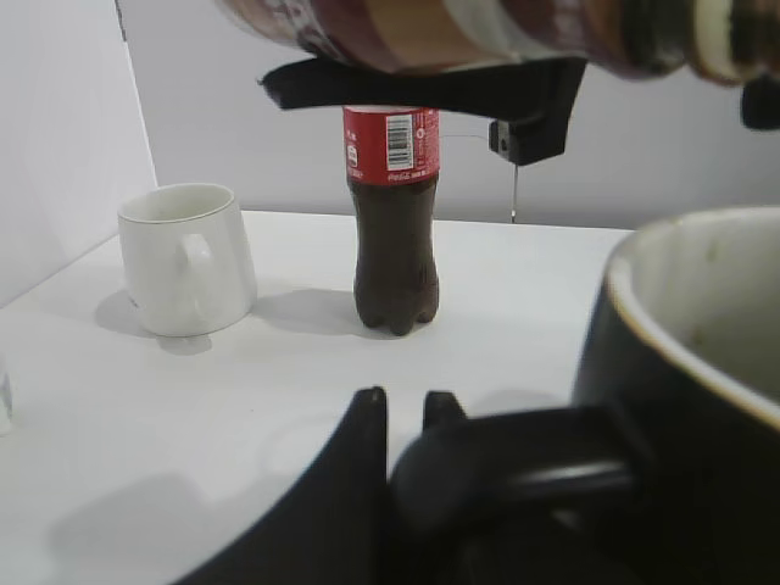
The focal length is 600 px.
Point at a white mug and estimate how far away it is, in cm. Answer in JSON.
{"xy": [187, 258], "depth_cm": 40.1}
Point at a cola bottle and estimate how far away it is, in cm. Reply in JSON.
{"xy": [396, 219], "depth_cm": 39.4}
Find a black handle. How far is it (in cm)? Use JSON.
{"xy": [512, 468], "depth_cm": 6.8}
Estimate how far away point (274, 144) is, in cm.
64.9
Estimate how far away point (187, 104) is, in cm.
64.8
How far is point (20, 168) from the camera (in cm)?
49.8
